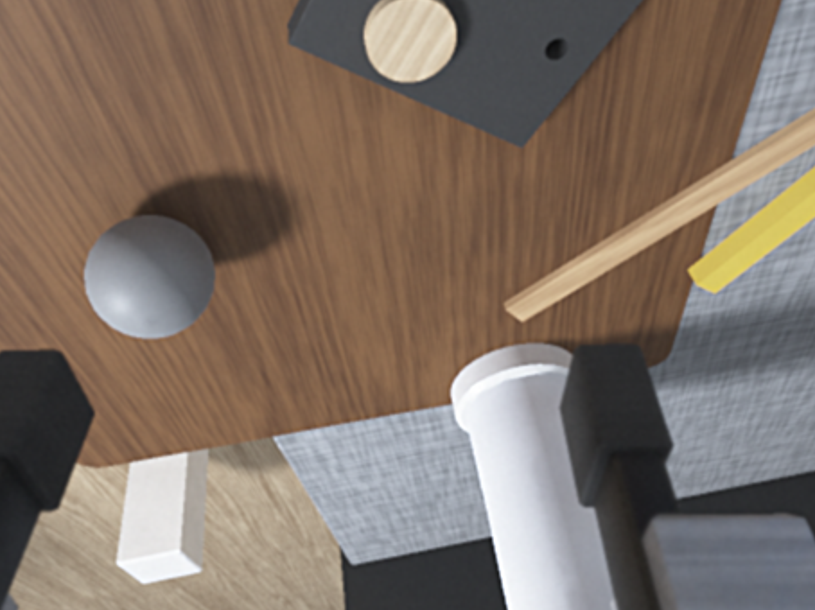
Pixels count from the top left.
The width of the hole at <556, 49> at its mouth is 1.0cm.
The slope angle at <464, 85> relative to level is 0°.
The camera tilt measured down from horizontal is 40°.
